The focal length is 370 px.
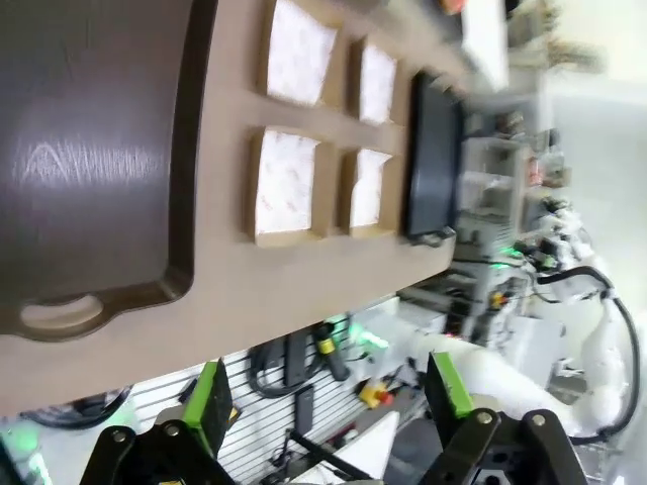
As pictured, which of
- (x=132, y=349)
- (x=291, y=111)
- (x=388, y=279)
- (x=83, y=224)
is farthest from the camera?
(x=388, y=279)

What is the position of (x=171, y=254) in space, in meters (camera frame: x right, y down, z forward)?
(-0.160, 0.007, 0.365)

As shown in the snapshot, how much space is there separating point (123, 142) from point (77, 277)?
13.5 centimetres

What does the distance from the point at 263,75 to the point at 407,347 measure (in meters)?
0.760

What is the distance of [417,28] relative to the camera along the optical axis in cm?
67.7

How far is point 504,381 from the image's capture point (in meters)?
0.721

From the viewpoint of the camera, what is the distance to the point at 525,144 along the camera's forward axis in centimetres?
290.1

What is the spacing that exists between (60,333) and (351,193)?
0.436m

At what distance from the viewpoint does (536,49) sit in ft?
10.301

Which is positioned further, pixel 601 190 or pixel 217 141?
pixel 601 190

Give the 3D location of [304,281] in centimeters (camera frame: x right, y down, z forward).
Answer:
(-2.7, 5.1, 54.8)

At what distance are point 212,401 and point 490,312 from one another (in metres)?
2.618

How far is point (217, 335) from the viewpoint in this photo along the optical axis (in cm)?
44.1

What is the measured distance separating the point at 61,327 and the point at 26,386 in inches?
3.31

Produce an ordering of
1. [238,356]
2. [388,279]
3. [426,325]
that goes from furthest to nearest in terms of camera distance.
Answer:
[426,325] > [388,279] > [238,356]

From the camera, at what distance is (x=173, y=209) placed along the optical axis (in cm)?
35.5

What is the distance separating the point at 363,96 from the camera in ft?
1.777

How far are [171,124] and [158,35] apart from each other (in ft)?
0.315

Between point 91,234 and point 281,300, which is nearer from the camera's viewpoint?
point 91,234

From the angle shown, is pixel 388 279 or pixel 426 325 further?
pixel 426 325

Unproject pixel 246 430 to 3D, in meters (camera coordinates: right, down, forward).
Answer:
(-0.165, 0.394, 0.709)

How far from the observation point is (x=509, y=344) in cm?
246.2

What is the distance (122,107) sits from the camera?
29.2cm
